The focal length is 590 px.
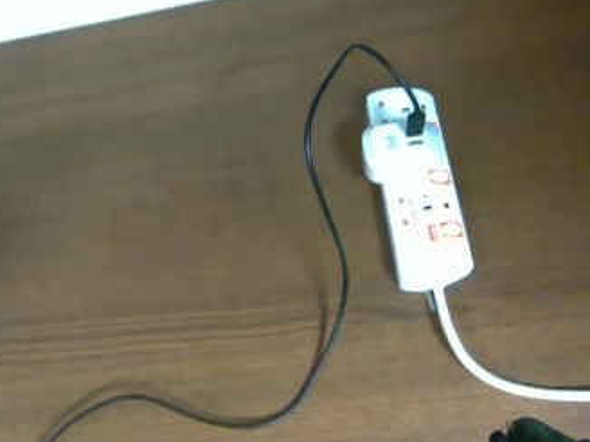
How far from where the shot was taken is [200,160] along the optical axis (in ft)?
2.039

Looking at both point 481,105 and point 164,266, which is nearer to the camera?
point 164,266

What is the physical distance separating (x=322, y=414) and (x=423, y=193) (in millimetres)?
222

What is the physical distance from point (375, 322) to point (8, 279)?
37.3 cm

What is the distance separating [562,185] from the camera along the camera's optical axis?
23.07 inches

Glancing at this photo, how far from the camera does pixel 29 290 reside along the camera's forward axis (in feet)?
1.874

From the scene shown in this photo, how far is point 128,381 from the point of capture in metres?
0.529

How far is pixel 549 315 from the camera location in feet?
1.762

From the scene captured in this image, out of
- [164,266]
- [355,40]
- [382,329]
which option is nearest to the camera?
[382,329]

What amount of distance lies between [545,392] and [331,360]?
0.177m

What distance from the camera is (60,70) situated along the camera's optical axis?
0.685m

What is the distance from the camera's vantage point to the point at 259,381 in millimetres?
524

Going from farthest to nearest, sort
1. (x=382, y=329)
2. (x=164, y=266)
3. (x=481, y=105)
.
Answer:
(x=481, y=105)
(x=164, y=266)
(x=382, y=329)

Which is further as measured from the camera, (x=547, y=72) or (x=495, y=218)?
(x=547, y=72)

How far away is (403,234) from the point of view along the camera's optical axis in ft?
1.803

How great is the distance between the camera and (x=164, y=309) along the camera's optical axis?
1.821 ft

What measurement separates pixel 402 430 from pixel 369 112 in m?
0.303

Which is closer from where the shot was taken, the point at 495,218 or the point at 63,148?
the point at 495,218

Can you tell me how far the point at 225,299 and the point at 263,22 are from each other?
0.340 meters

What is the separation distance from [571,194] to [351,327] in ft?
0.802

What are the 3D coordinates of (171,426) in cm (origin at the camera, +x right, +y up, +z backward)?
(-11.1, -18.4, -51.1)

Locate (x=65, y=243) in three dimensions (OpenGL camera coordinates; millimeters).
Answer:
(-241, -24, -590)

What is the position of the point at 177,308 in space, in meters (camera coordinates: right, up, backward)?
(-0.115, -0.084, -0.555)
